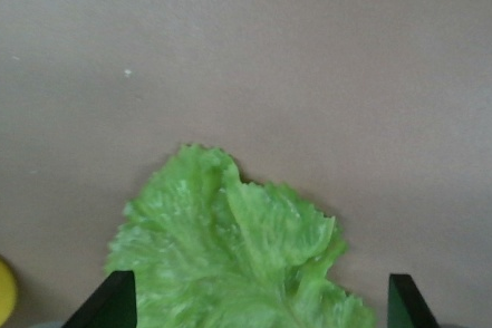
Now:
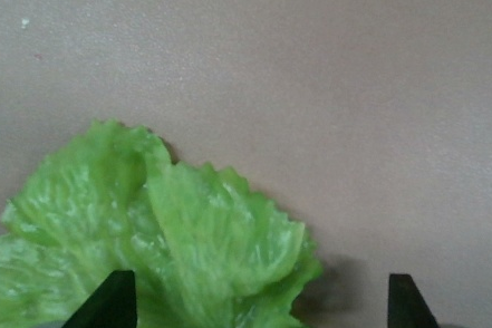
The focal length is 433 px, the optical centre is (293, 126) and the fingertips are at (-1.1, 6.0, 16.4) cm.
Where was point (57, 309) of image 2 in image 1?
[168, 273]
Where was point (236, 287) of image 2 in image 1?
[288, 260]
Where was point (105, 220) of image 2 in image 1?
[198, 216]
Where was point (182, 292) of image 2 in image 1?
[251, 263]
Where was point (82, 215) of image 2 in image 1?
[183, 214]
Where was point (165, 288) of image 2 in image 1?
[239, 260]
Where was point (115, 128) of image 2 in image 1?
[198, 151]
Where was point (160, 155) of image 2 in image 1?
[233, 172]
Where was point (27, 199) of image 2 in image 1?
[146, 203]
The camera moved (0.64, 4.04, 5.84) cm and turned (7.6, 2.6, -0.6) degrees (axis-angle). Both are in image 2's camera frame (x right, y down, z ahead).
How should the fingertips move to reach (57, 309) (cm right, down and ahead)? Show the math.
In image 1: (168, 273)
Lens distortion: small
Corrected for the turn = (168, 273) rotated by (-7.6, -2.6, 0.6) degrees = (137, 342)
Parallax in x = 137 - 57 = 80 px
Pixels from centre = 137 - 293 = -156 px
Depth = (focal length * move right - pixels from centre * move ahead) / parallax = (433 * 0.64 - (-156) * 5.84) / 80 = (277.12 - (-911.04)) / 80 = 1188.16 / 80 = 14.9 cm
Right of the camera = (x - centre x) * depth / focal length = (57 - 293) * 14.9 / 433 = -8.1 cm
Down from the camera = (y - centre y) * depth / focal length = (309 - 126) * 14.9 / 433 = 6.3 cm
Offset = (right, down, depth) - fingertips = (-8.1, 6.3, 14.9) - (-1.1, 6.0, 16.4) = (-7.0, 0.3, -1.5) cm
Would the fingertips close on that exact spot? no
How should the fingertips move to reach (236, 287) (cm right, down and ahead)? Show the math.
In image 1: (288, 260)
Lens distortion: small
Corrected for the turn = (288, 260) rotated by (-7.6, -2.6, 0.6) degrees = (266, 326)
Parallax in y = 326 - 287 = 39 px
Pixels from centre = 326 - 126 = 200 px
Depth = (focal length * move down - pixels from centre * move ahead) / parallax = (433 * 4.04 - 200 * 5.84) / 39 = (1749.32 - 1168) / 39 = 581.32 / 39 = 14.9 cm
Right of the camera = (x - centre x) * depth / focal length = (236 - 293) * 14.9 / 433 = -2.0 cm
Down from the camera = (y - centre y) * depth / focal length = (287 - 126) * 14.9 / 433 = 5.5 cm
Offset = (right, down, depth) - fingertips = (-2.0, 5.5, 14.9) - (-1.1, 6.0, 16.4) = (-0.9, -0.5, -1.5) cm
Would the fingertips close on that exact spot? yes
